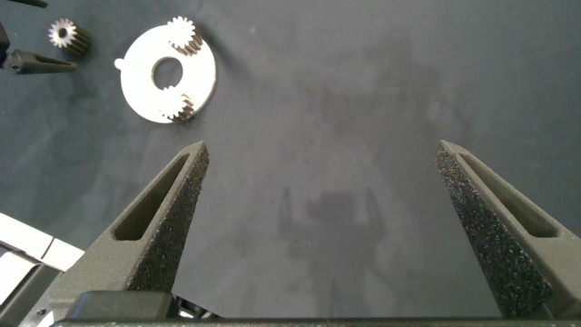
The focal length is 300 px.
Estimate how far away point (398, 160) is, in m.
0.370
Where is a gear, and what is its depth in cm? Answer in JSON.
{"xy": [69, 37], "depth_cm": 40.6}
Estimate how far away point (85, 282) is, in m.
0.065
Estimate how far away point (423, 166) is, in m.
0.365
